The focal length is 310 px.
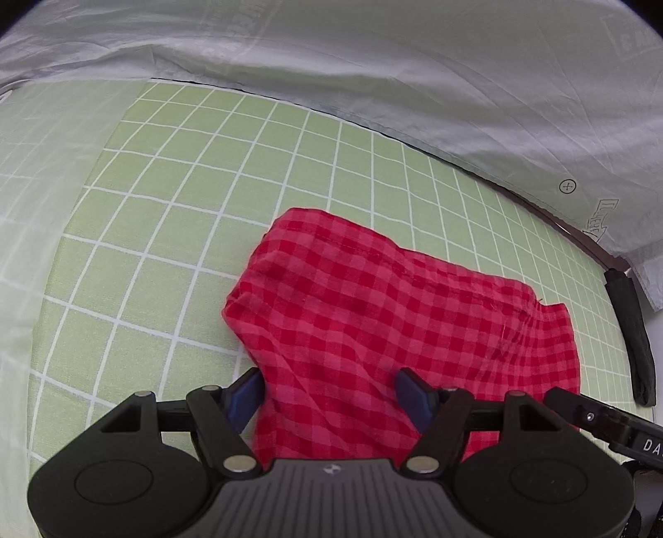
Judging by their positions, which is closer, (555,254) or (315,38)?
(315,38)

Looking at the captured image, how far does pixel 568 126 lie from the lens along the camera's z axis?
24.9 cm

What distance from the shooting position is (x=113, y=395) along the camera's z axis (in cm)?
12.7

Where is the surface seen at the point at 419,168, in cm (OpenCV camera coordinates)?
(9.9, -14.9, 31.4)

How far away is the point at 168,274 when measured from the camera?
0.167m

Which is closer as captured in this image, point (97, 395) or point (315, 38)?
point (97, 395)

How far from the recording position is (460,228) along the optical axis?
0.941 feet

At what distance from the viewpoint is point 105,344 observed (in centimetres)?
13.6

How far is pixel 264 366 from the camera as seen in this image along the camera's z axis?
13.2 cm

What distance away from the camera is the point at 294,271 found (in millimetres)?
155

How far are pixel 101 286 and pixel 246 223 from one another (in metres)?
0.106

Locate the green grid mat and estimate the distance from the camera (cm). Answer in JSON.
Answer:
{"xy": [199, 199], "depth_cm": 19.9}

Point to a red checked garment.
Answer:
(394, 327)

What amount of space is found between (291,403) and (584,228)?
534 mm

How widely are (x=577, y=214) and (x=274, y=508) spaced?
525 millimetres

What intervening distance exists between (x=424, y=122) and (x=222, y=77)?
0.791 feet

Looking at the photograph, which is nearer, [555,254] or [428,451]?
[428,451]

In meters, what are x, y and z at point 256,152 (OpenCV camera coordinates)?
(-0.065, -0.129, 0.240)

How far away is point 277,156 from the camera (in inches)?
9.63
